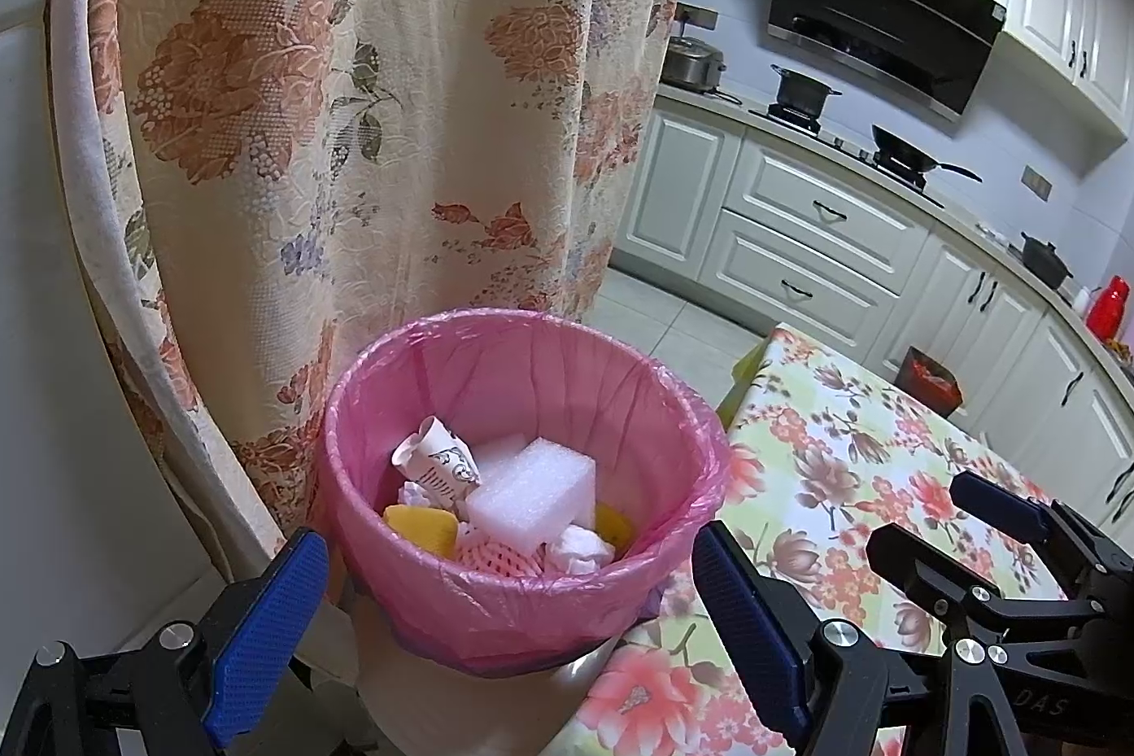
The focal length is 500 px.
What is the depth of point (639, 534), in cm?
35.1
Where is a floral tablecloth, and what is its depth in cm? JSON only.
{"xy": [837, 481], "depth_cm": 40.1}
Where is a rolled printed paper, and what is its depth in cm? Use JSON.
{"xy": [434, 461], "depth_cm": 37.3}
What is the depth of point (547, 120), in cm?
33.9
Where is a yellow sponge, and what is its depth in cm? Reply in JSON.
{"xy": [422, 526], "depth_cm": 33.5}
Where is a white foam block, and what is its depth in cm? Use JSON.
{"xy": [532, 493], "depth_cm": 32.3}
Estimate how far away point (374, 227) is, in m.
0.310
